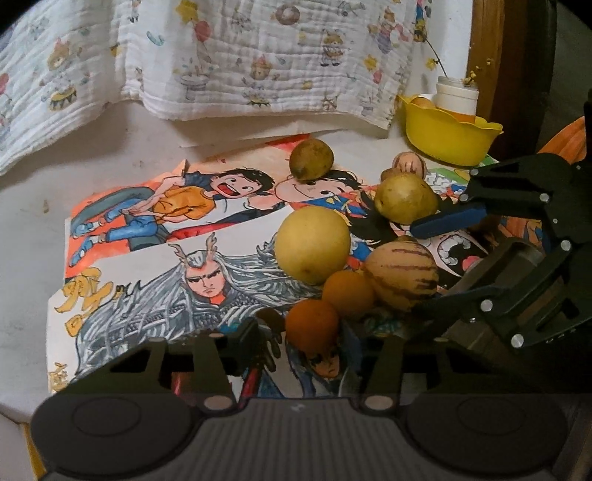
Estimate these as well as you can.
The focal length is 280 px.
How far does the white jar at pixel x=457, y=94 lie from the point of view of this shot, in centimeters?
The distance between the lens and the white jar at pixel x=457, y=94 is 35.5 cm.
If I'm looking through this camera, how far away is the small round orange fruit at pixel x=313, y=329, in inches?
The depth of the small round orange fruit at pixel x=313, y=329 is 5.9 in.
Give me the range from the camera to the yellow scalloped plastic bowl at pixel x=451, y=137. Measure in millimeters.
The camera is separated from the yellow scalloped plastic bowl at pixel x=451, y=137 by 381 mm.
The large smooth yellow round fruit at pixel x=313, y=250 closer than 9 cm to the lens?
No
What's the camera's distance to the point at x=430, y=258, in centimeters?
The point at x=430, y=258 appears at a camera distance of 17.1 cm.
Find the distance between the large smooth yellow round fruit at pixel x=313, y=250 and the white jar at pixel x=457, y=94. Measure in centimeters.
Going straight from the large smooth yellow round fruit at pixel x=313, y=250 to the white jar at pixel x=457, y=94 covers 41.9 cm.
